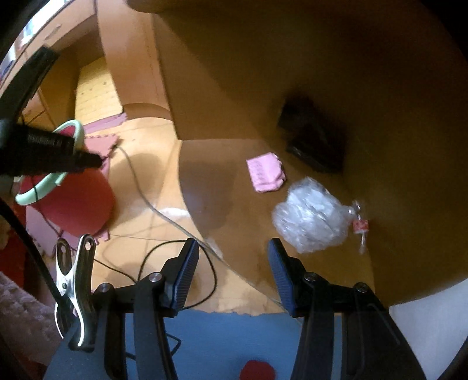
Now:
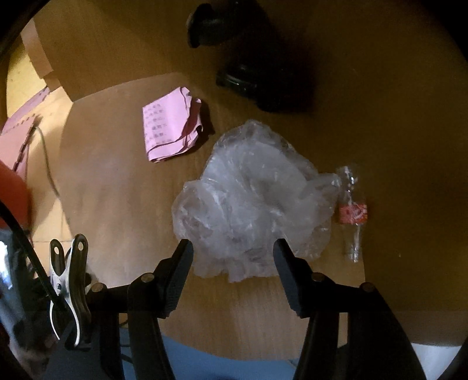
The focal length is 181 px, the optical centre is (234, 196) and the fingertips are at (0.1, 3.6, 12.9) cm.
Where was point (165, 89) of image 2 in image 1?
[255, 149]
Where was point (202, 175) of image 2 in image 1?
[287, 201]
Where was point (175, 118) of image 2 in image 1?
[270, 171]
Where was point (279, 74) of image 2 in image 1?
[323, 150]
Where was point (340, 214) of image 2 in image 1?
[353, 225]
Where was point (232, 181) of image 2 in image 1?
[301, 205]
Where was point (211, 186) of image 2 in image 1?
[292, 205]
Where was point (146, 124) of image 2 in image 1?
[252, 171]
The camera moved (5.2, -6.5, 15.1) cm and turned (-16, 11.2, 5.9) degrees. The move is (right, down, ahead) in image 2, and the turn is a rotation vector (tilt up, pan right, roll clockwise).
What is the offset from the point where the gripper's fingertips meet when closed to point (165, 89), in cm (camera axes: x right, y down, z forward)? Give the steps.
In image 1: (255, 149)
Lens distortion: too large to triangulate
Depth by eye ≈ 20.0 cm
Right of the camera ≈ -9.3 cm
Down from the camera ≈ -14.6 cm
Offset = (right, down, depth) − fingertips = (-9.3, -14.6, 20.0) − (0.1, 3.6, 12.9) = (-9.4, -18.2, 7.1) cm
Is that point where the fingertips would close? no
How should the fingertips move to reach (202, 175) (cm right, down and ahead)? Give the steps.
In image 1: (287, 201)
Lens distortion: too large to triangulate
Depth by eye ≈ 14.7 cm
Right of the camera = (x − centre x) × depth / focal length = (202 − 234) × 14.7 / 181 = -2.6 cm
Down from the camera = (y − centre y) × depth / focal length = (175 − 196) × 14.7 / 181 = -1.7 cm
Offset = (right, down, depth) − fingertips = (-2.6, -1.7, 14.7) − (0.1, 3.6, 12.9) = (-2.7, -5.3, 1.8) cm
Is that point where the fingertips would close? no
